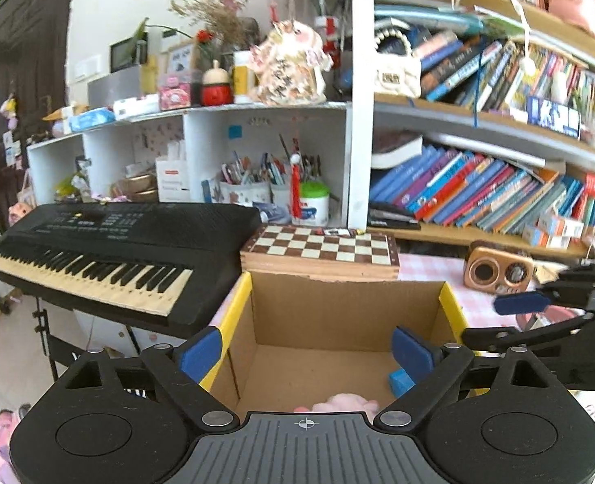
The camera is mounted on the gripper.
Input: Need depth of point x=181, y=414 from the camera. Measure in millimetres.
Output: 61 millimetres
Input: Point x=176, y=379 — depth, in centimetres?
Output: 7.3 centimetres
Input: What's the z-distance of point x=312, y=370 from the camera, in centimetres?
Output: 35.5 centimetres
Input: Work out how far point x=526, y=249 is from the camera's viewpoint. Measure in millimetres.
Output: 589 millimetres
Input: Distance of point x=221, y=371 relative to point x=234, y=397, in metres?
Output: 0.069 metres
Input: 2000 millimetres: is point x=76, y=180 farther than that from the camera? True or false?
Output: false
